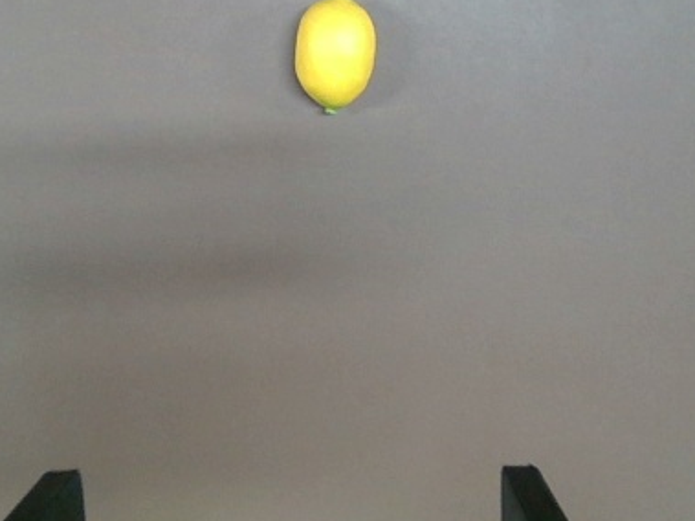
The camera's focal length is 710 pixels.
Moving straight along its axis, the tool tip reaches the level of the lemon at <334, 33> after 15 inches.
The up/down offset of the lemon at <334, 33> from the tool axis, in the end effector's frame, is 6 inches up.
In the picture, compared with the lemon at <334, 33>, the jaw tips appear lower.
